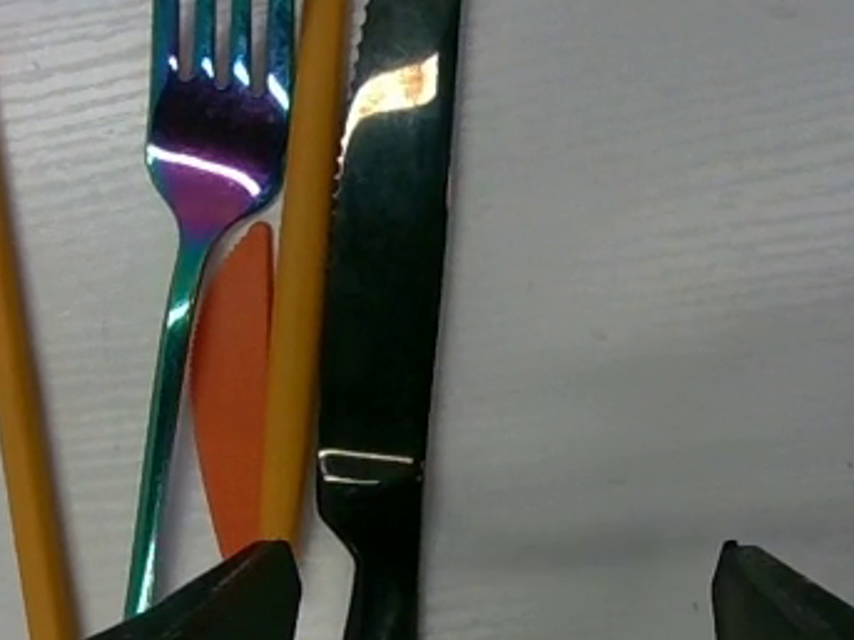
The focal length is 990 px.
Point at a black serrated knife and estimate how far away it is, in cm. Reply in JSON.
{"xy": [389, 220], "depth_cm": 16.2}
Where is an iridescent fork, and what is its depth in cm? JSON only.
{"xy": [217, 128], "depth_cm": 16.1}
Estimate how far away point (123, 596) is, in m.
0.179
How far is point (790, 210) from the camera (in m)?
0.162
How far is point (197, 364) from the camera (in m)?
0.169
